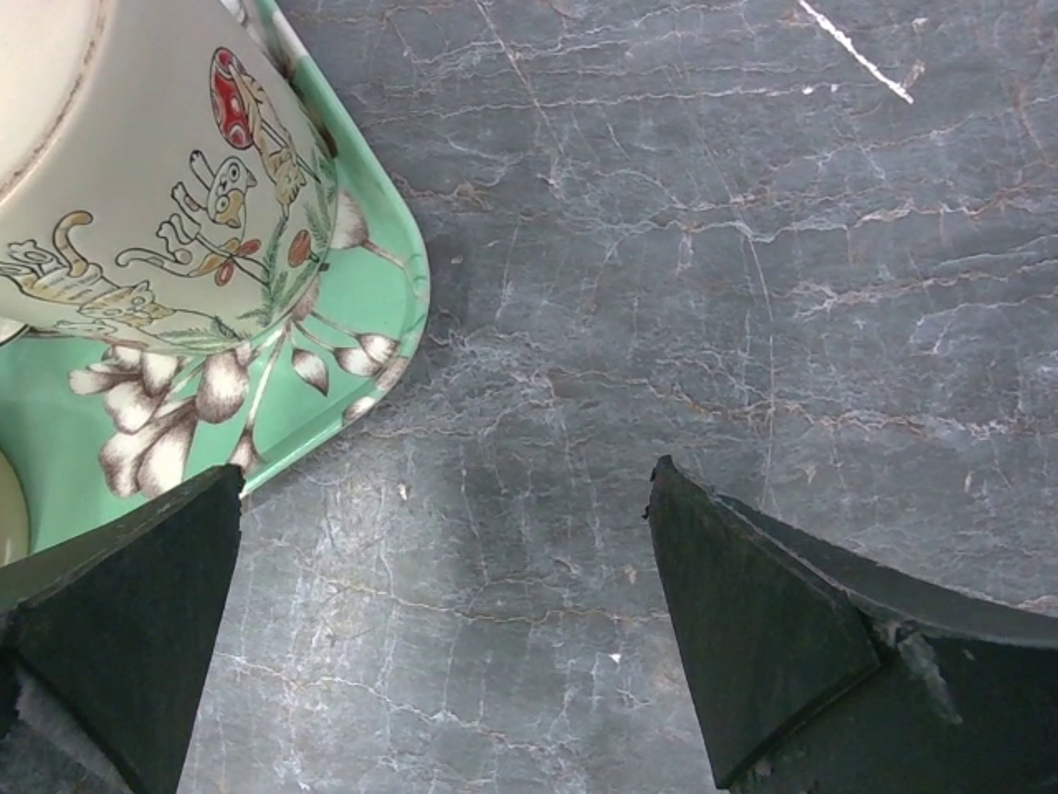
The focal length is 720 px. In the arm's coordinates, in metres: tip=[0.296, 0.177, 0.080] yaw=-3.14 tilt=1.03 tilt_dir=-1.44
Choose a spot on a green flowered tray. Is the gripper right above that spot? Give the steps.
Green flowered tray: at (111, 420)
Spot straight below the gripper: (495, 483)
Gap right in the image: about -0.132 m
Gap up in the image: about 0.020 m
Image right, in the arm's axes = (cos(yaw), sin(yaw)) = (cos(-3.14), sin(-3.14)) = (-1.000, -0.002)
Image up, in the arm's axes = (-sin(yaw), cos(yaw)) = (0.002, -1.000)
Move = gap right * image right + gap up * image up = -0.132 * (-1.000, -0.002) + 0.020 * (0.002, -1.000) = (0.132, -0.020) m
New position = tip + move = (0.296, 0.177) + (0.132, -0.020) = (0.428, 0.157) m
Length of the move = sqrt(0.132^2 + (-0.020)^2) = 0.134 m
Lined up (within 0.02 m)? 0.134 >= 0.02, so no
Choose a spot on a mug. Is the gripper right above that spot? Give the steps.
Mug: at (43, 161)
Spot straight below the gripper: (495, 483)
Gap right in the image: about -0.064 m
Gap up in the image: about 0.056 m
Image right, in the arm's axes = (cos(yaw), sin(yaw)) = (cos(-3.14), sin(-3.14)) = (-1.000, -0.002)
Image up, in the arm's axes = (-sin(yaw), cos(yaw)) = (0.002, -1.000)
Move = gap right * image right + gap up * image up = -0.064 * (-1.000, -0.002) + 0.056 * (0.002, -1.000) = (0.064, -0.056) m
New position = tip + move = (0.296, 0.177) + (0.064, -0.056) = (0.360, 0.121) m
Length of the move = sqrt(0.064^2 + (-0.056)^2) = 0.085 m
Lined up (within 0.02 m)? 0.085 >= 0.02, so no
